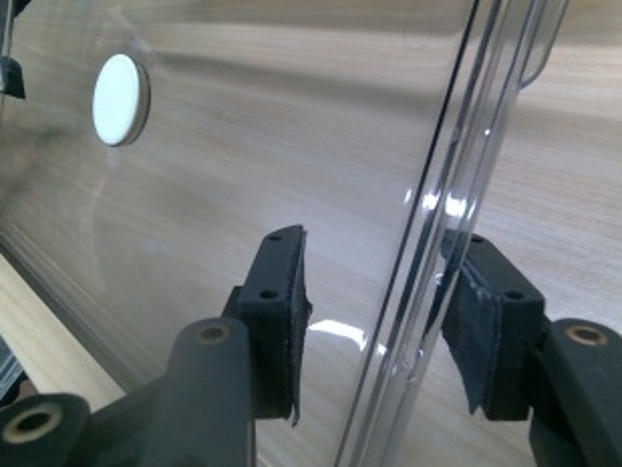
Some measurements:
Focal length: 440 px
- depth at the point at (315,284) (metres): 0.154
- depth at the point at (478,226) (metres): 0.132
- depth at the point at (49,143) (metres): 0.308
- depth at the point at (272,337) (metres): 0.073
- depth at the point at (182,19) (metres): 0.304
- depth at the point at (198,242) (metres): 0.192
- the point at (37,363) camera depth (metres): 0.200
